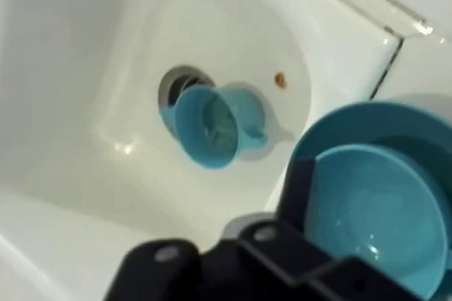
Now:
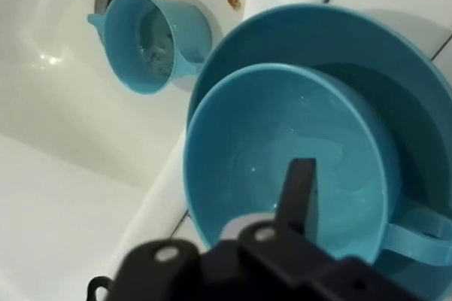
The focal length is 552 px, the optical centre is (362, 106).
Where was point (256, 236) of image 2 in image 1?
on the gripper
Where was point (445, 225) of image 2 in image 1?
out of view
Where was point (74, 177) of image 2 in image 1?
hidden
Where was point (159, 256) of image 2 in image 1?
on the gripper
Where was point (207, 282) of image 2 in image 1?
on the gripper
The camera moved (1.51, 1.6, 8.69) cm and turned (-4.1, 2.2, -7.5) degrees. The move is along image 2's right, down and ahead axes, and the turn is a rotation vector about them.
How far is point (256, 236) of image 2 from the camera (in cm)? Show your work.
Same point in image 1: it moves with the camera, so can't triangulate
Depth ≈ 11.3 cm
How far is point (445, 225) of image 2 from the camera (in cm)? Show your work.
Same point in image 1: out of view, so can't triangulate
Depth ≈ 22.4 cm
